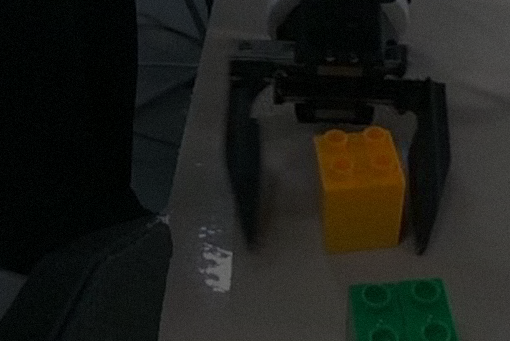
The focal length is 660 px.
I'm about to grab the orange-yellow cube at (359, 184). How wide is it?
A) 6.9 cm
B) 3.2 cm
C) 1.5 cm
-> B
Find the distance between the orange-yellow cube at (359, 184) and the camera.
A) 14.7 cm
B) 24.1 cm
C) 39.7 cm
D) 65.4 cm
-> B
